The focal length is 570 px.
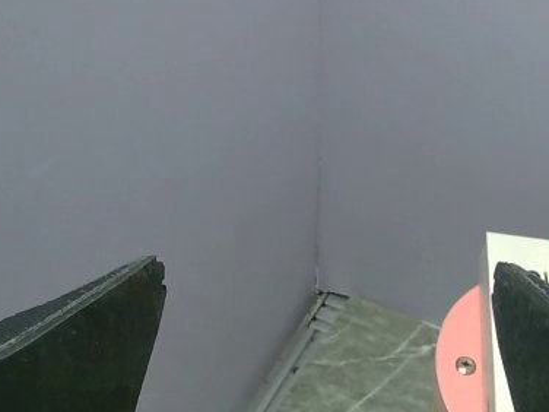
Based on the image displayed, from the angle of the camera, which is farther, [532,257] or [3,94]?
[532,257]

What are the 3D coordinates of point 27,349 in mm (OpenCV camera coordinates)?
(-37, 22, 93)

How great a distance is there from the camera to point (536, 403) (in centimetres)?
10.7

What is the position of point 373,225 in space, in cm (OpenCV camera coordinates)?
(13.3, 2.7, 75.8)

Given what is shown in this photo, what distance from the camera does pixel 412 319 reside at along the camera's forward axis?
820 millimetres

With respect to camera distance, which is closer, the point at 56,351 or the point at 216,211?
the point at 56,351

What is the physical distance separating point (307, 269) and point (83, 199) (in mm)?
462

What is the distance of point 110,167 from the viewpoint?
403 mm

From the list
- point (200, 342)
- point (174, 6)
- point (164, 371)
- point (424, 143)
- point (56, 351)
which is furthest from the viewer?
point (424, 143)

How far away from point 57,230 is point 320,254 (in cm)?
51.2

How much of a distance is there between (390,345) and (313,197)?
23.7cm

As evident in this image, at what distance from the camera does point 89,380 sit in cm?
11.3

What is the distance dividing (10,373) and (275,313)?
2.196 ft

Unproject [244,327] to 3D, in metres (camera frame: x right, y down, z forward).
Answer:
(-0.033, 0.142, 0.675)

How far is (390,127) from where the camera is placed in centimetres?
65.0

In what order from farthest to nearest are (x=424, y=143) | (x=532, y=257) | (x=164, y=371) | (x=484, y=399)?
(x=424, y=143), (x=164, y=371), (x=532, y=257), (x=484, y=399)

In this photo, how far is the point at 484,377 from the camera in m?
0.322

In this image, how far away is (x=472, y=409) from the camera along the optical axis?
1.028 ft

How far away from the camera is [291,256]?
744mm

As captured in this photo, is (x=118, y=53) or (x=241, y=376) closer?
(x=118, y=53)

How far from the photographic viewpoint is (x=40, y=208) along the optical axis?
0.360 m

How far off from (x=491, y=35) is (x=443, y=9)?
0.054 meters

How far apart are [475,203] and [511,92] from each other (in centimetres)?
15.2
